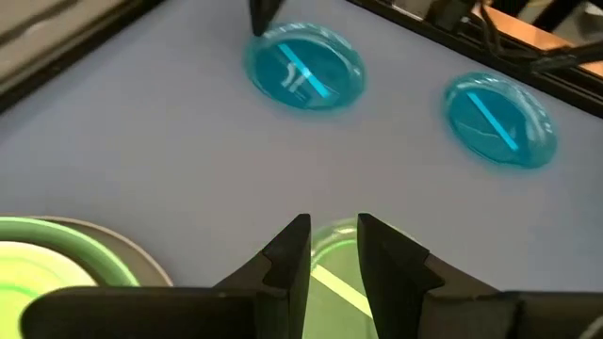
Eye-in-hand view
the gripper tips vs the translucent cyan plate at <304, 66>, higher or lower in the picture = lower
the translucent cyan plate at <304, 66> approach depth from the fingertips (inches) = 12.8
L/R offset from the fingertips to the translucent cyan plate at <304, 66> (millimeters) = left 11
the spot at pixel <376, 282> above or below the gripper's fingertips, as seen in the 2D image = below
